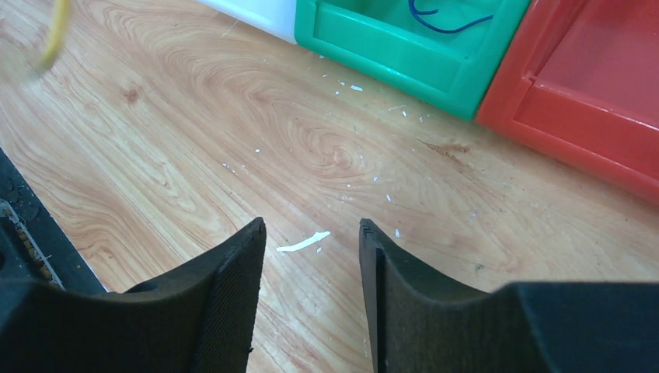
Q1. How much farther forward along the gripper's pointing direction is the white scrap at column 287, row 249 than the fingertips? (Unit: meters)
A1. Estimated 0.018 meters.

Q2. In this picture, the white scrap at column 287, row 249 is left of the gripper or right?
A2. Left.

